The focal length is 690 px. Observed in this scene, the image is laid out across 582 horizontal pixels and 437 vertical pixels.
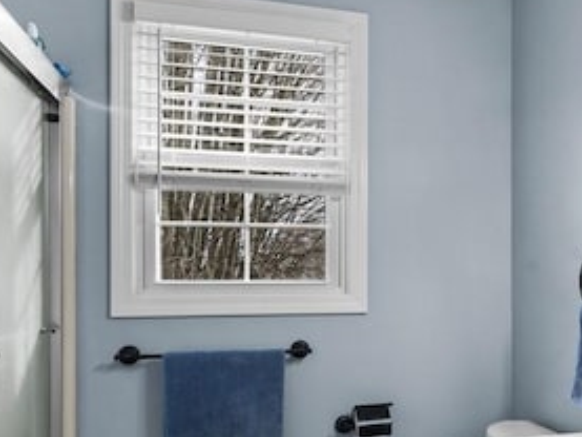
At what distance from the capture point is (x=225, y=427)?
7.39 ft

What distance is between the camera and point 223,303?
235 centimetres

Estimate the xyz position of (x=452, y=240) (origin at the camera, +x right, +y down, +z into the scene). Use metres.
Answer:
(0.59, 0.08, 2.47)

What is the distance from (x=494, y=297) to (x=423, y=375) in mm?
394

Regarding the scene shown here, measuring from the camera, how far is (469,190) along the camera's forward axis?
8.17 ft

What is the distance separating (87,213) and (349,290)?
855 mm

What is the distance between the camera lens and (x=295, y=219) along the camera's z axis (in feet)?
8.09

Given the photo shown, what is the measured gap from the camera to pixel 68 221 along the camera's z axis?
2.26m

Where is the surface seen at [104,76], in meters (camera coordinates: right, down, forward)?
(-0.56, -0.43, 2.39)

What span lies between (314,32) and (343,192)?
545 millimetres

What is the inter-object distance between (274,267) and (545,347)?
966 mm

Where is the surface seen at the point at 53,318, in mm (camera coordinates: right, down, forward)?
(-675, 303, 2212)

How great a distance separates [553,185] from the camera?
217cm

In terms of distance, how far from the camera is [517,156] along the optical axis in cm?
247

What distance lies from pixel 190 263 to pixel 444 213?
0.89 m

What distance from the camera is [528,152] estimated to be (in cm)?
238

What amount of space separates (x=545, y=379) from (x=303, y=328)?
2.75 ft

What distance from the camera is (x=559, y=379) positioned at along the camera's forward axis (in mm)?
2073
